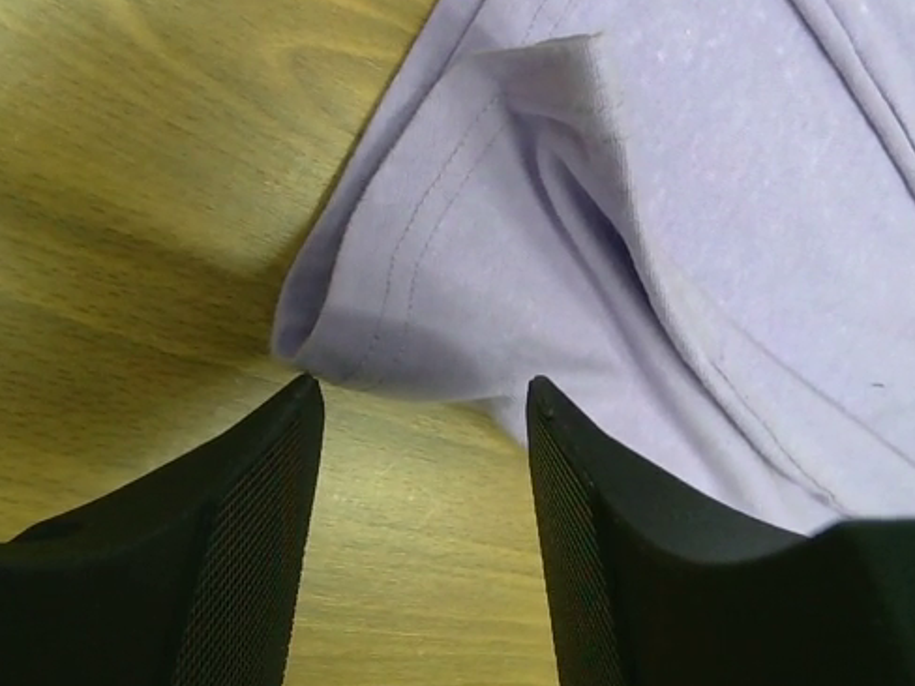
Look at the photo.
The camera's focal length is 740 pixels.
For alignment with the cloth at (698, 162), the direction of travel is right.
Depth-wise, along the approach, the cloth at (698, 162) lies in front of the fingers by 8.1 centimeters.
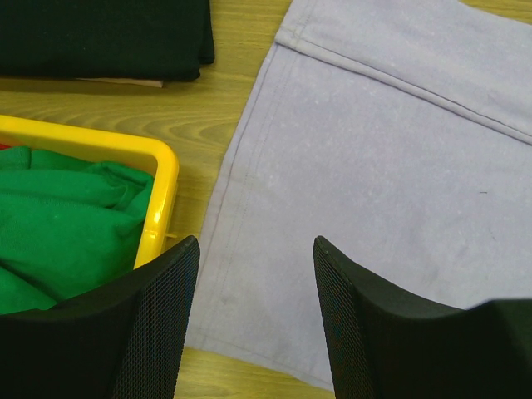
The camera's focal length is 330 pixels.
For alignment with the cloth at (381, 140), the direction of travel is right.
Depth-wise, along the approach, the cloth at (381, 140) lies in front of the fingers by 14.2 centimeters.
